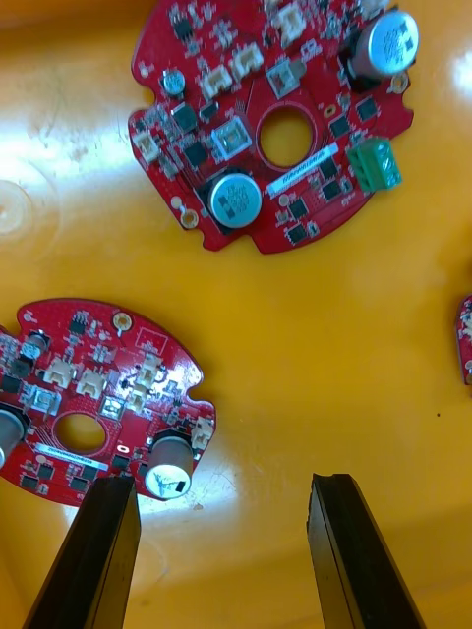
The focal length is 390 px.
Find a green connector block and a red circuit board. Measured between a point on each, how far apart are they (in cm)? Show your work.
Green connector block: pixel (374, 164), depth ≈ 12.4 cm
Red circuit board: pixel (324, 92), depth ≈ 12.6 cm
Difference in the image plane ≈ 2.9 cm
Depth difference = 12.6 - 12.4 = 0.2 cm
Distance = √(difference in the image plane² + depth difference²) = √(2.9² + 0.2²) = 2.9 cm
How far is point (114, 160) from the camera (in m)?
0.131
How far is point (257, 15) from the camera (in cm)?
11.5
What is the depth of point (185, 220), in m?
0.133
